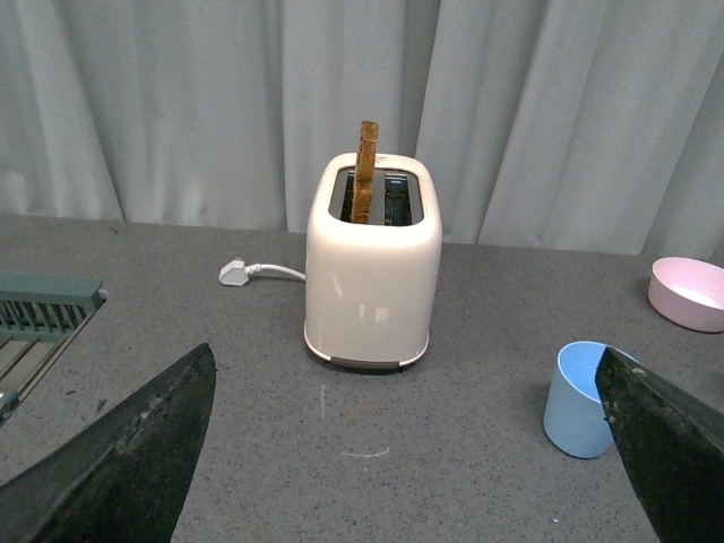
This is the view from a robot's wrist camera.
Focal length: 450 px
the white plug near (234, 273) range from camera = 0.583 m.
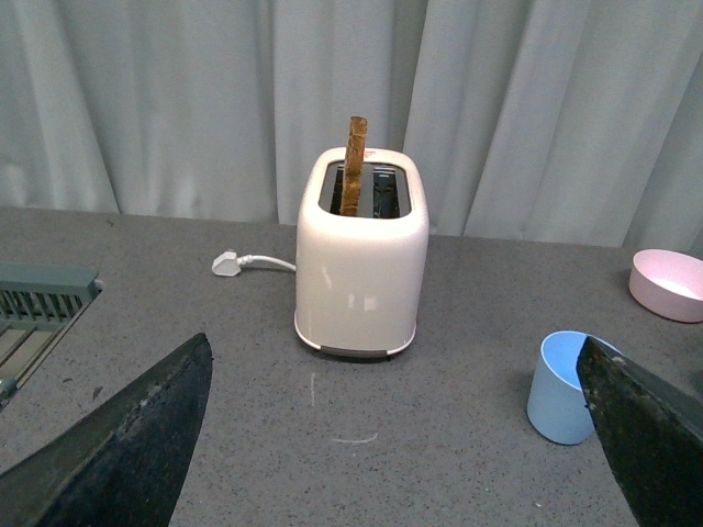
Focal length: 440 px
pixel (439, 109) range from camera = 0.598 m.
